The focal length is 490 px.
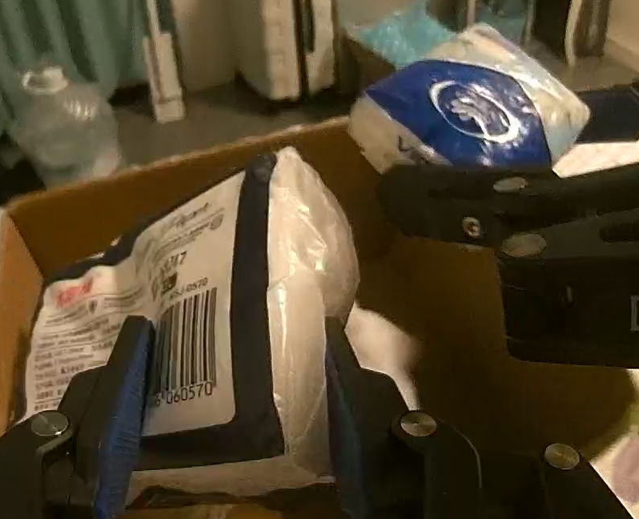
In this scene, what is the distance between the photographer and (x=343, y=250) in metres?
0.13

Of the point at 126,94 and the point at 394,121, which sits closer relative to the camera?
the point at 394,121

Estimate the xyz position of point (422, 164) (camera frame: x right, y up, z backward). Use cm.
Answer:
(2.7, 2.4, -12.7)

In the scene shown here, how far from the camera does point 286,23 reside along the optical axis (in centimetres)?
155.4

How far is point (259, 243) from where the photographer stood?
0.11m

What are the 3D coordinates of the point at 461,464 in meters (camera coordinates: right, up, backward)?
(0.023, -0.032, -0.070)

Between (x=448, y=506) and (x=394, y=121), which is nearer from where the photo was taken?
(x=448, y=506)

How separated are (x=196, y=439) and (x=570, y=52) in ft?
8.51

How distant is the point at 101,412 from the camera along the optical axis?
0.254 feet

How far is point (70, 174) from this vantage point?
1.31 metres

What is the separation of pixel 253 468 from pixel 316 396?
0.02m

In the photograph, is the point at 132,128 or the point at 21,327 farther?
the point at 132,128

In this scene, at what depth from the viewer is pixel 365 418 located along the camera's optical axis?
0.08m

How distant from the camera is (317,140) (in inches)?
9.12

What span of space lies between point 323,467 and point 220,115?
1875 mm

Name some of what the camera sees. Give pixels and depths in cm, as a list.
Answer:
- open cardboard box (40, 228): 20.2 cm
- barcode label (224, 300): 10.4 cm

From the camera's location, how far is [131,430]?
0.284ft

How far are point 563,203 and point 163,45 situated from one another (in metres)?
1.91
